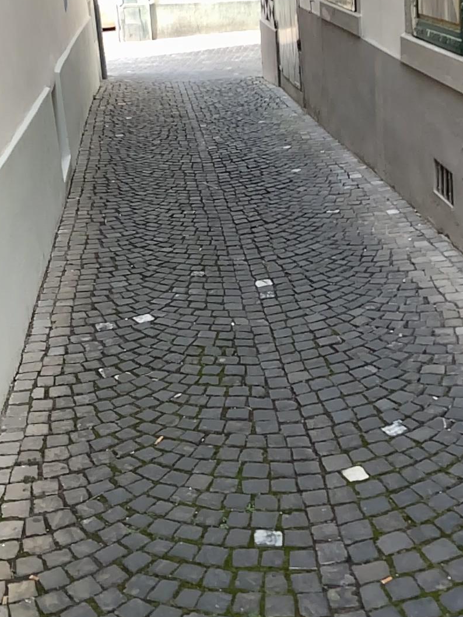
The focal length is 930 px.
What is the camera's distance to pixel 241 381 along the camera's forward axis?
3.56 m

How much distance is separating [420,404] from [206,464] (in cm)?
80

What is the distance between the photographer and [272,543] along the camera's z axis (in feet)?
8.57

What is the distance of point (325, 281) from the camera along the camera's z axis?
4445 millimetres

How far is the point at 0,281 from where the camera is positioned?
137 inches

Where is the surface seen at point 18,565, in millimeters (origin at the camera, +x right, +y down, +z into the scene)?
(-556, 670, 2559)

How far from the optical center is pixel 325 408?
10.9 feet

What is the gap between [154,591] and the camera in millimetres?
2449

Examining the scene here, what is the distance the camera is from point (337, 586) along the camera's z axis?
243cm

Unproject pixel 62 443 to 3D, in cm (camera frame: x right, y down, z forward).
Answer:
(-55, 44, 315)

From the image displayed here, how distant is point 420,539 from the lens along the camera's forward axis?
2565 millimetres

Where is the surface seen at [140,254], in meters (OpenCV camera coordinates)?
(-0.47, -0.28, 4.89)

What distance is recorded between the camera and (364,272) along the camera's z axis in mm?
4508
